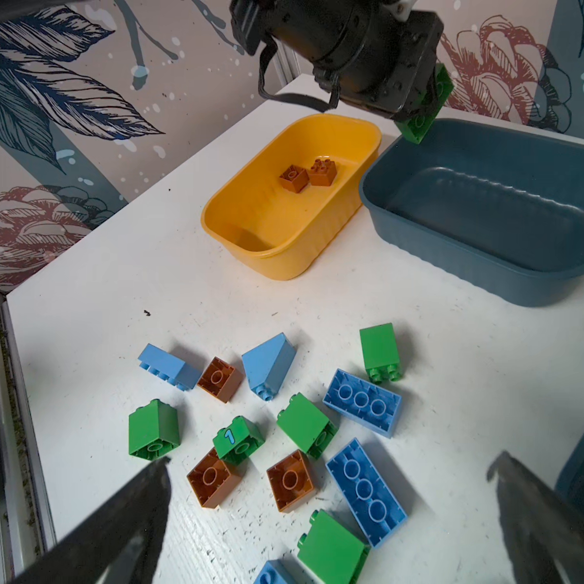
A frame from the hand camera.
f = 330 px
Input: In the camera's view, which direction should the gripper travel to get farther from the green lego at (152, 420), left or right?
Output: right
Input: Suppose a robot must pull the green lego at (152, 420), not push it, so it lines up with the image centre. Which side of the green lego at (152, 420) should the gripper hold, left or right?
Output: right
